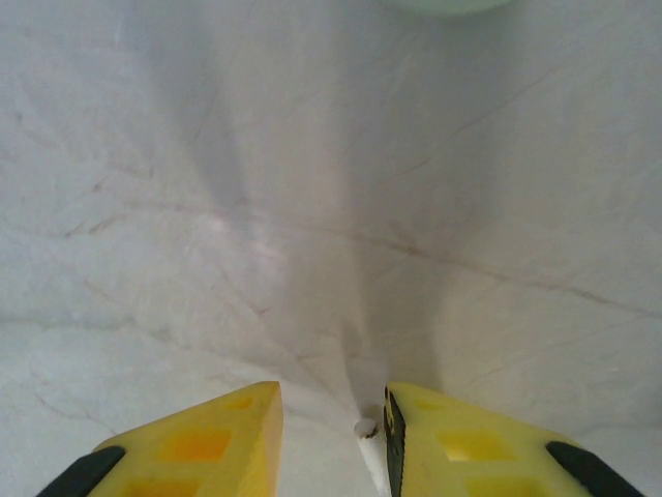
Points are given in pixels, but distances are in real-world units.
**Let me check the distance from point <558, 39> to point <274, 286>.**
2.8 in.

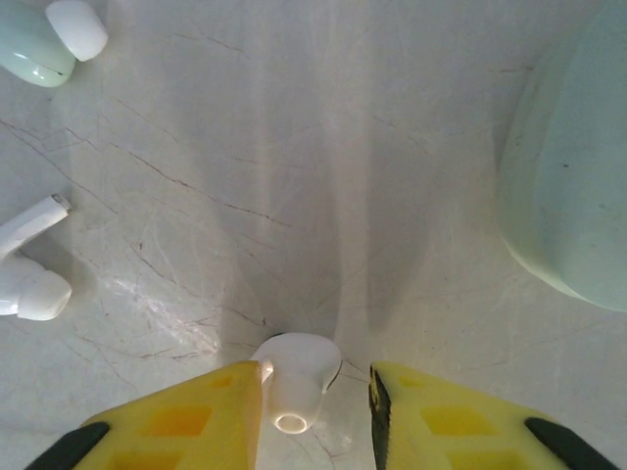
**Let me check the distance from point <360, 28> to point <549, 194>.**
2.2 in.

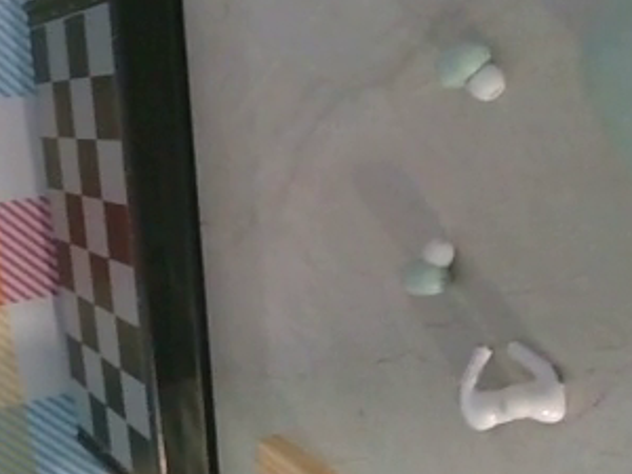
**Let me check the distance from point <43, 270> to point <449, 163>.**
18.6 in.

